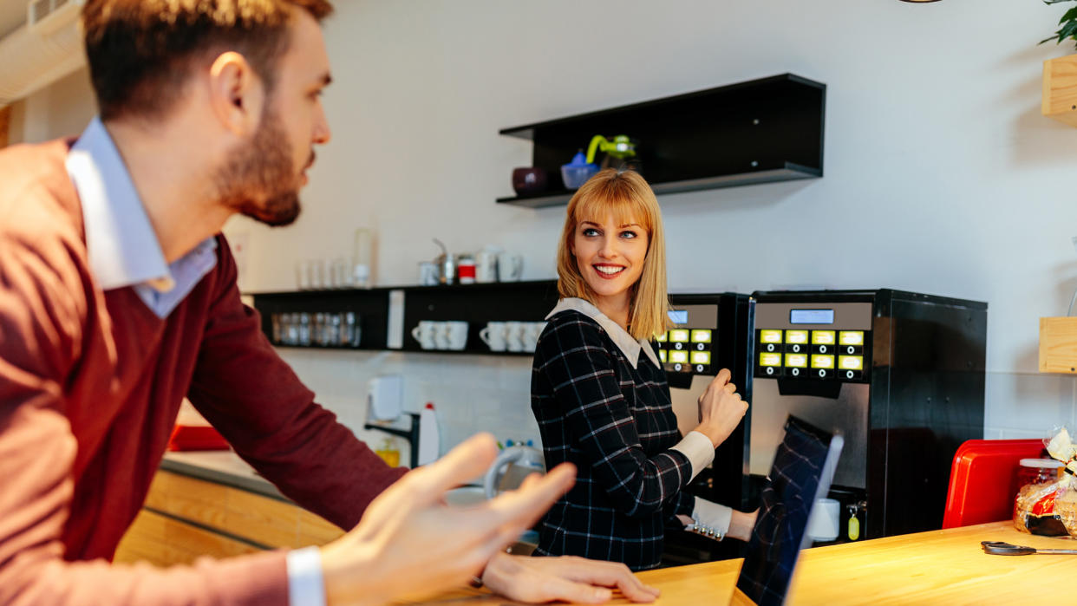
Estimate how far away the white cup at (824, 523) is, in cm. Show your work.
Edge pixels: (824, 498), (824, 542)
True span ≈ 10.3 cm
Apparent span = 542 − 498 = 44 px
Focal length ≈ 940 px
Distance from the camera = focal length × true span / apparent span = 940 × 10.3 / 44 = 220.0 cm
